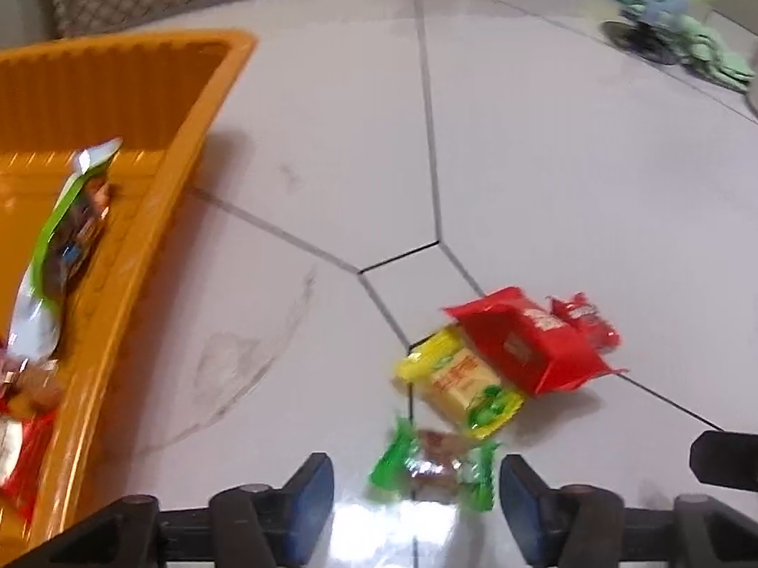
Depth reading at the red packet at pixel (521,338), in centimeters? Round it. Return JSON.

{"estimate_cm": 20}

Can u tell how long the yellow packet at pixel (445,368) is
Use centimeters. Round it. Return JSON.

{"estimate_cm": 5}

More than 1.3 cm wide: is that true of the yellow packet at pixel (445,368)? Return JSON.

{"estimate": true}

